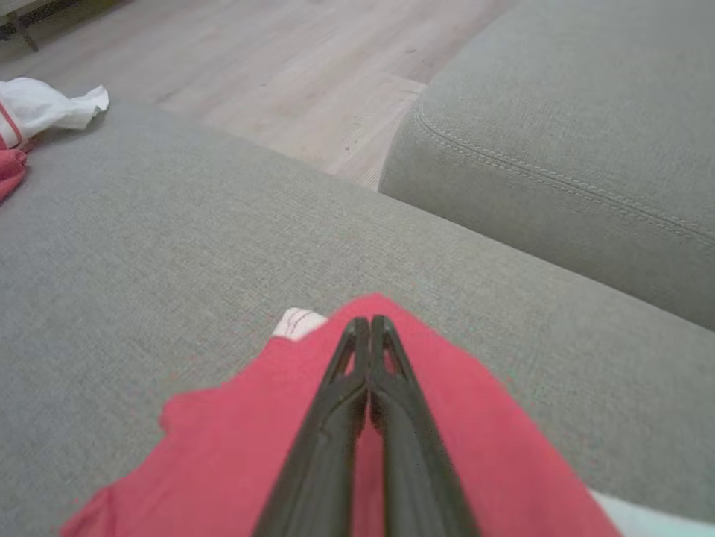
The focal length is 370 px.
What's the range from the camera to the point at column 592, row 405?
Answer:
about 14.5 centimetres
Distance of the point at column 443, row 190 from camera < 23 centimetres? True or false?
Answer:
false
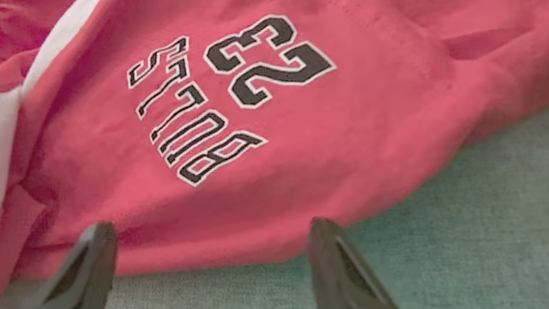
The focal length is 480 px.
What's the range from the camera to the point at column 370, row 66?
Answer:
about 15.5 centimetres
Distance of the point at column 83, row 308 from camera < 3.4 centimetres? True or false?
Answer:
false
